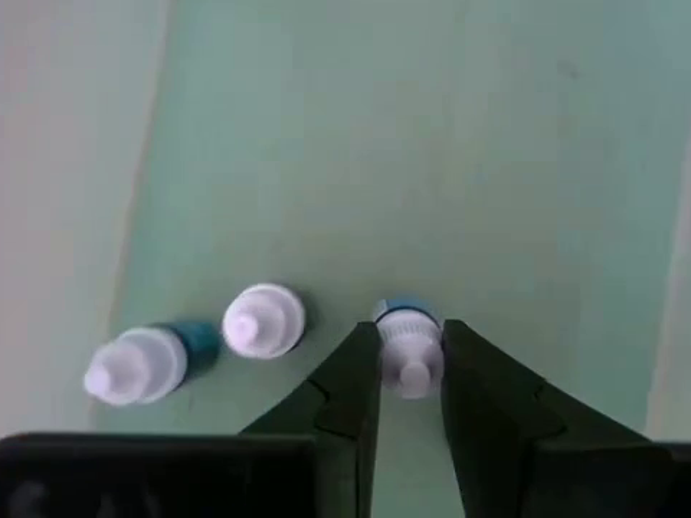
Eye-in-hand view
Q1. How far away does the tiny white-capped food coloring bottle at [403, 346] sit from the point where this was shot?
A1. 9.9 cm

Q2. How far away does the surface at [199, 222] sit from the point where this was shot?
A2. 14.8 cm

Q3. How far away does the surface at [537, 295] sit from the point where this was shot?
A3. 14.3 cm

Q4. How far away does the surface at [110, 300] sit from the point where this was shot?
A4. 14.7 cm

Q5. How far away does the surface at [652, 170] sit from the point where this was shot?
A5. 14.4 cm

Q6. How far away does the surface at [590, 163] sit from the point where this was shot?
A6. 14.5 cm

